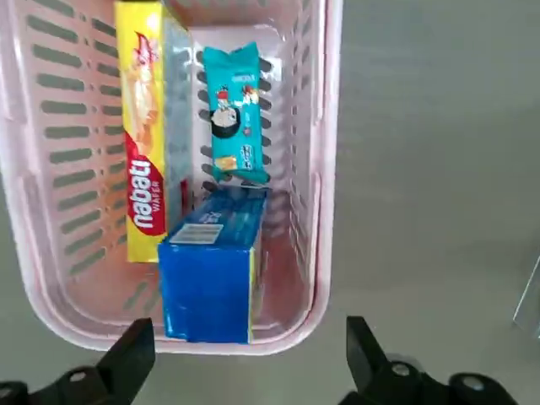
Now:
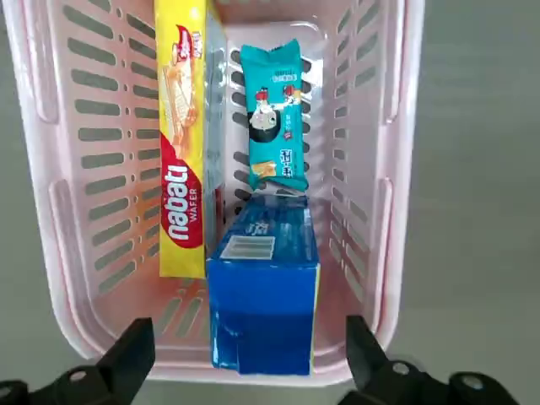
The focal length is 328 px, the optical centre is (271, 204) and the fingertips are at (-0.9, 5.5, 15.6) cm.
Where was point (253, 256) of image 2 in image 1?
[198, 241]
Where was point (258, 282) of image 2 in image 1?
[201, 263]
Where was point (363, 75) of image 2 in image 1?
[304, 79]
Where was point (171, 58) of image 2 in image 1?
[132, 62]
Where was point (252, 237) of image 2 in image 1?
[203, 225]
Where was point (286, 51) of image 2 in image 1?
[245, 54]
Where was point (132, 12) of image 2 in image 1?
[98, 16]
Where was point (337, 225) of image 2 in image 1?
[293, 214]
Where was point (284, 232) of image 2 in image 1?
[234, 220]
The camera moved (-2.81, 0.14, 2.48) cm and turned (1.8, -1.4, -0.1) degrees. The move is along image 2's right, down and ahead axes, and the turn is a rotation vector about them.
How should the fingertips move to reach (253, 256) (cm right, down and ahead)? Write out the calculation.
In image 1: (198, 241)
Lens distortion: small
Corrected for the turn = (198, 241) rotated by (-1.8, 1.4, 0.1) degrees = (206, 251)
Parallax in x = 206 - 253 = -47 px
Pixels from centre = 206 - 271 = -65 px
Depth = (focal length × move right - pixels from centre × move ahead) / parallax = (328 × (-2.81) - (-65) × 2.48) / (-47) = (-921.68 - (-161.2)) / (-47) = -760.48 / (-47) = 16.2 cm
Right of the camera = (x - centre x) × depth / focal length = (253 - 271) × 16.2 / 328 = -0.9 cm
Down from the camera = (y - centre y) × depth / focal length = (256 - 204) × 16.2 / 328 = 2.6 cm
From the fingertips = (right, down, depth) - fingertips = (-0.9, 2.6, 16.2) - (-0.9, 5.5, 15.6) = (0.0, -2.9, 0.6) cm
Between the fingers? no
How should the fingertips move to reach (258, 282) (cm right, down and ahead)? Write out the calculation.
In image 1: (201, 263)
Lens distortion: small
Corrected for the turn = (201, 263) rotated by (-1.8, 1.4, 0.1) degrees = (209, 273)
Parallax in x = 209 - 258 = -49 px
Pixels from centre = 209 - 271 = -62 px
Depth = (focal length × move right - pixels from centre × move ahead) / parallax = (328 × (-2.81) - (-62) × 2.48) / (-49) = (-921.68 - (-153.76)) / (-49) = -767.92 / (-49) = 15.7 cm
Right of the camera = (x - centre x) × depth / focal length = (258 - 271) × 15.7 / 328 = -0.6 cm
Down from the camera = (y - centre y) × depth / focal length = (282 - 204) × 15.7 / 328 = 3.7 cm
From the fingertips = (right, down, depth) - fingertips = (-0.6, 3.7, 15.7) - (-0.9, 5.5, 15.6) = (0.3, -1.8, 0.1) cm
Between the fingers? maybe
